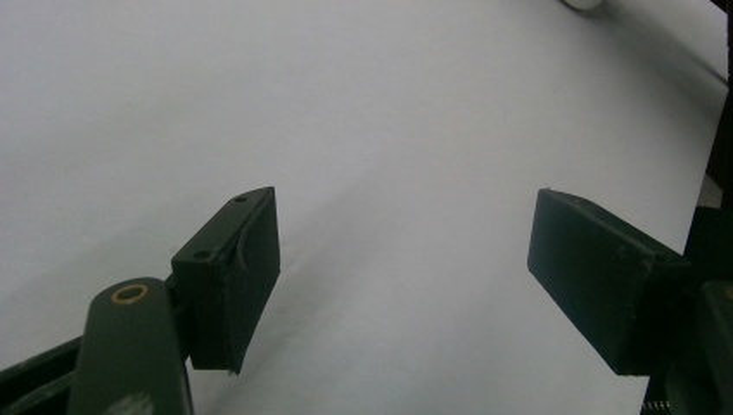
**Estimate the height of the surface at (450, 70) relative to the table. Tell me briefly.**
The surface at (450, 70) is 0 millimeters above the table.

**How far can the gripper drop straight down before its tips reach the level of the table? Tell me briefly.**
To bring its tips level with the table, the hand must descend 49 millimeters.

